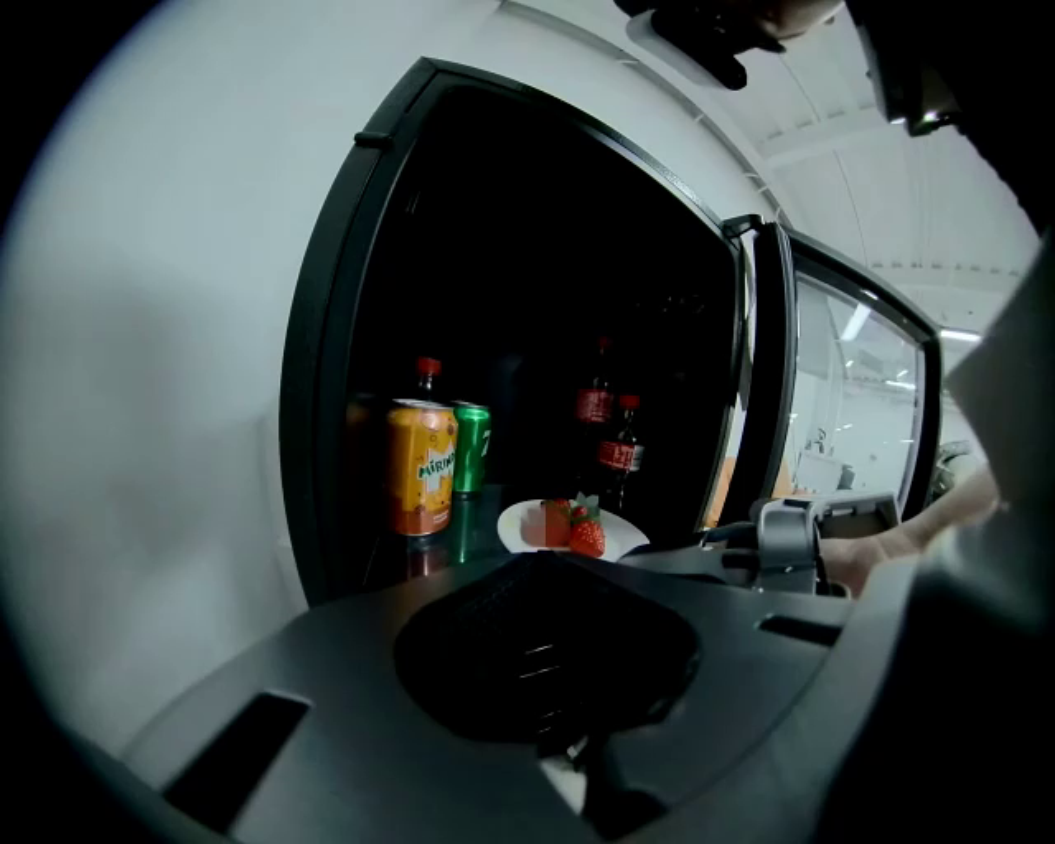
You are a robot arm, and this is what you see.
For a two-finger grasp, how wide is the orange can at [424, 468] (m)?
It measures about 0.053 m.
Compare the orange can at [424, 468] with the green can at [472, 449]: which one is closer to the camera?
The orange can, I think.
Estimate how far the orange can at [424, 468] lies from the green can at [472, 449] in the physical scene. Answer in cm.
About 11.2 cm.
